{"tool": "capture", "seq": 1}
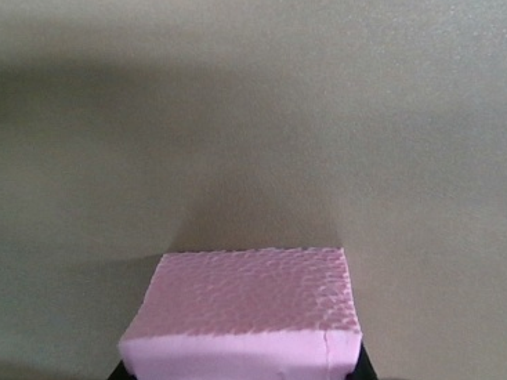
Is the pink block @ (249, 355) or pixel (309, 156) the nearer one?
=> The pink block @ (249, 355).
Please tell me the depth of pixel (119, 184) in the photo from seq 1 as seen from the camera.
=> Approximately 7.0 inches.
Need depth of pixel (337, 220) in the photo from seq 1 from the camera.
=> Approximately 7.0 inches.
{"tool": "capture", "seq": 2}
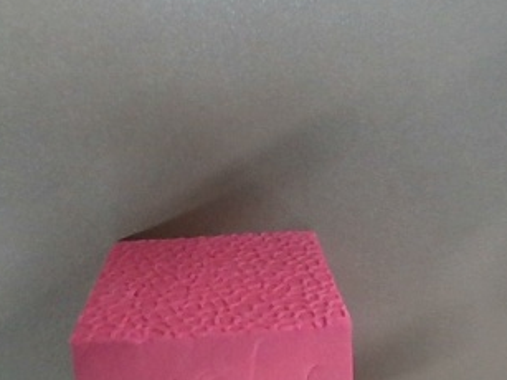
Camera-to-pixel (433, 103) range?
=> Approximately 7.1 inches.
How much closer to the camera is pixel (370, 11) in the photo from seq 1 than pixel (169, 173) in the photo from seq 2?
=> 1.0 inches.
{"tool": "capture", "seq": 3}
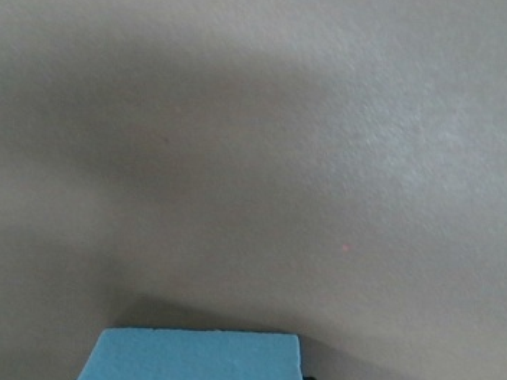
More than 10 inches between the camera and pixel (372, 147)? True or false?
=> False.
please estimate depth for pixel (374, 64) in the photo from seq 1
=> Approximately 6.4 inches.
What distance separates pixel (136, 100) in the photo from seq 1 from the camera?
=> Approximately 6.7 inches.
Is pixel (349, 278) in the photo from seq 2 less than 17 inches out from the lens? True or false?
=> True.
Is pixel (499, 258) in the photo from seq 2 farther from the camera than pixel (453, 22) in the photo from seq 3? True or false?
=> True.
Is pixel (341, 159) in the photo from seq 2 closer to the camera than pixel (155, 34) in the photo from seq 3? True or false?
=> False.
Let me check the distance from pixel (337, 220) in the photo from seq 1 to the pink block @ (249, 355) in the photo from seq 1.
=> Approximately 2.6 inches.
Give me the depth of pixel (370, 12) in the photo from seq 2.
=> Approximately 6.8 inches.
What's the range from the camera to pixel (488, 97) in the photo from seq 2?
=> Approximately 7.1 inches.
